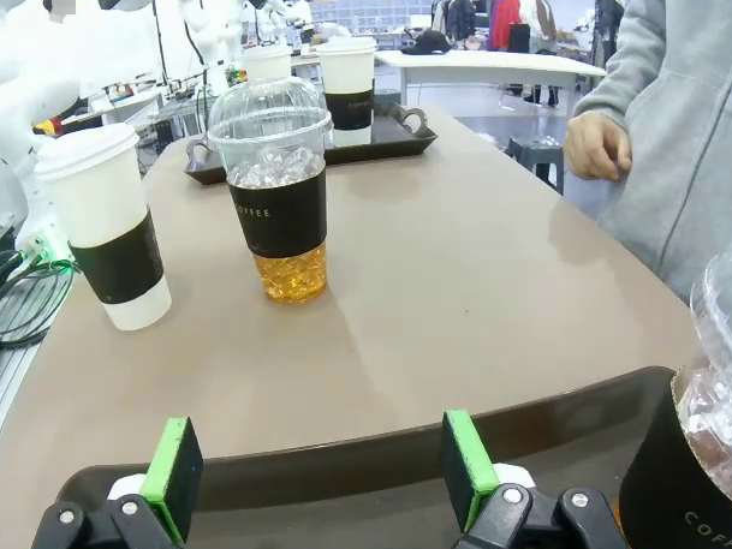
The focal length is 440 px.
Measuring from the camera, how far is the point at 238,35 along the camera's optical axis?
255.7 cm

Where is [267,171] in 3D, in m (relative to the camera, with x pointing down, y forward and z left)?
(-0.070, 0.284, 0.067)

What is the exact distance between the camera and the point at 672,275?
399 mm

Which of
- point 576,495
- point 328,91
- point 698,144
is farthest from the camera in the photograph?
point 328,91

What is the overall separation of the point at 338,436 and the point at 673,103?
471mm

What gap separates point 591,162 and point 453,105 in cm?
450.4

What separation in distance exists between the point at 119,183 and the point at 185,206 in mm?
289

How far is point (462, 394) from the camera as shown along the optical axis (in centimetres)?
26.8

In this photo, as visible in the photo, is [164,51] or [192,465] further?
[164,51]

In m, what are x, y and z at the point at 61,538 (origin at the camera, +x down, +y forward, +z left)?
(0.054, 0.061, 0.063)

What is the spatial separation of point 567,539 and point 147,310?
1.161 feet

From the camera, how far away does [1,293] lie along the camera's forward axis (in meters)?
0.639

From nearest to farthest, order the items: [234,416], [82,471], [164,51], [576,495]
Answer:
1. [576,495]
2. [82,471]
3. [234,416]
4. [164,51]

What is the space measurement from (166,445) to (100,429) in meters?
0.211

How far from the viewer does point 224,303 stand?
0.367 meters

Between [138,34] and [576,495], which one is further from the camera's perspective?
[138,34]

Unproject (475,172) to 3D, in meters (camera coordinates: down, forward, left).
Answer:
(-0.143, 0.582, -0.152)

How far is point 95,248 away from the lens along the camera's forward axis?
288mm

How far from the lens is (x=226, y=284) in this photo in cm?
39.2

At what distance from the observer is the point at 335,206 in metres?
0.512

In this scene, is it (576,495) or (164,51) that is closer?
(576,495)

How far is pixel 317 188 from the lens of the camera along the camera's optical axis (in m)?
0.313

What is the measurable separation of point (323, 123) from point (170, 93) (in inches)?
102.17
